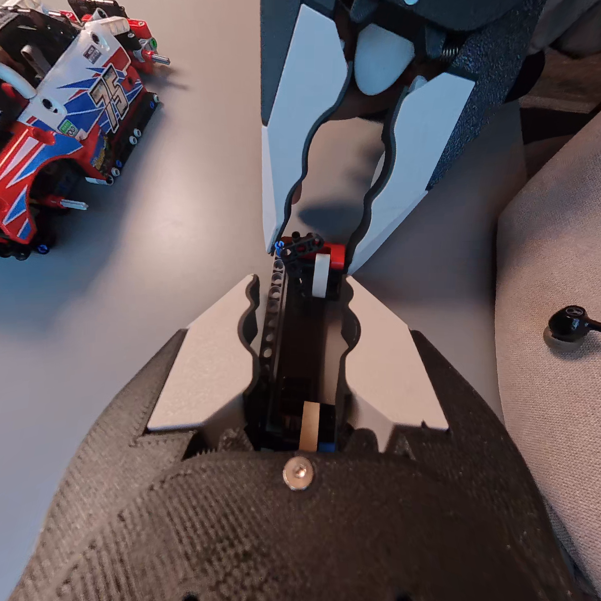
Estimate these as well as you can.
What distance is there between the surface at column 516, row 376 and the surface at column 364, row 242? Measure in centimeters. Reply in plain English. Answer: Best guess: 10.1 cm.
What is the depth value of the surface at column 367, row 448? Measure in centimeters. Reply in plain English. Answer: The camera is 5.7 cm from the surface at column 367, row 448.
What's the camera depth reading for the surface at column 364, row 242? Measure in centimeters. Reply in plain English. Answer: About 13.6 cm.
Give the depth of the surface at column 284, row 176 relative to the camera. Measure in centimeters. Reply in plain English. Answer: I'd say 12.2 cm.
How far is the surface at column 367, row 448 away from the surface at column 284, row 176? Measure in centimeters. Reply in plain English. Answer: 11.6 cm
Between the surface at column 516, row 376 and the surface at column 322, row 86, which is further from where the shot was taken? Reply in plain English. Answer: That's the surface at column 516, row 376.
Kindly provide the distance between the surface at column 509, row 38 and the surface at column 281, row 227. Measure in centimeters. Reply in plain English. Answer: 11.2 cm or so.
